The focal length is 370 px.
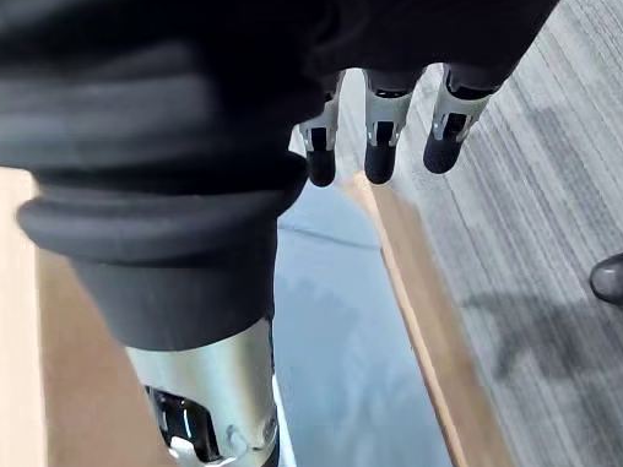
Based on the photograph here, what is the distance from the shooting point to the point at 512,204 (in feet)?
1.788

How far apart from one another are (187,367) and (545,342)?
557 millimetres

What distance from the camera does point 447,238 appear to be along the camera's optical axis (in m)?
0.587

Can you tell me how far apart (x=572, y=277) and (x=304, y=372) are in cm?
42.0

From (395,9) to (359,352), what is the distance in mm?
325

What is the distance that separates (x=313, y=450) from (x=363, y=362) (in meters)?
0.126

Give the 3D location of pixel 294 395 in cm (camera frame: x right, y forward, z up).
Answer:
(-1.1, 24.1, -10.8)

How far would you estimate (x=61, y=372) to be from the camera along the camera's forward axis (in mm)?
153

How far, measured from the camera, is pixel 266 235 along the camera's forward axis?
6.2cm

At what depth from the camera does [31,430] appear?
141mm

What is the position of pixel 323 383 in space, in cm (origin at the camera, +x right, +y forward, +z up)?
(0.9, 27.7, -11.5)

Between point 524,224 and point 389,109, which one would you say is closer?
point 389,109

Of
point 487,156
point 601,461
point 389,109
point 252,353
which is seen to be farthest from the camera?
point 487,156

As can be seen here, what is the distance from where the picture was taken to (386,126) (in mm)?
161

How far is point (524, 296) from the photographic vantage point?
51.1 centimetres

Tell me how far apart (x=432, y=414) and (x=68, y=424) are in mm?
379

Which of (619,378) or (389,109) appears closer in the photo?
(389,109)

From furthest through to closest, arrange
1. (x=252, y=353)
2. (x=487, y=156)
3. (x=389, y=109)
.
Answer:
(x=487, y=156), (x=389, y=109), (x=252, y=353)

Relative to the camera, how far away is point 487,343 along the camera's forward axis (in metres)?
0.523

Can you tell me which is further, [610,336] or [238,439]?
[610,336]

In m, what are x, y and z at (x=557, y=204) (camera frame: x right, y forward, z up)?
(0.344, 0.513, 0.041)

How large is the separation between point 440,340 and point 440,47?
53.1 centimetres

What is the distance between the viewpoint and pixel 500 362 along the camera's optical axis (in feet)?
1.665
